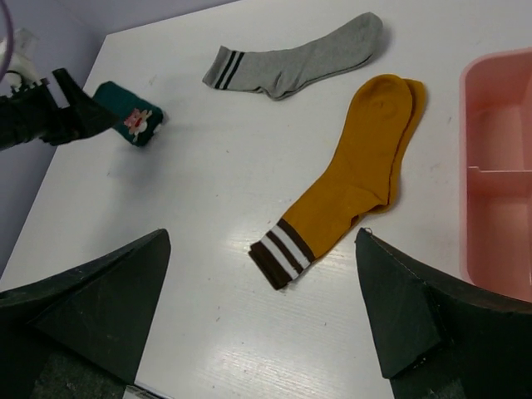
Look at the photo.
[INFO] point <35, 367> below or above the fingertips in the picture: below
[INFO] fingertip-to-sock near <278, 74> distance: 430mm
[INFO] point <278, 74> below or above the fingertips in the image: above
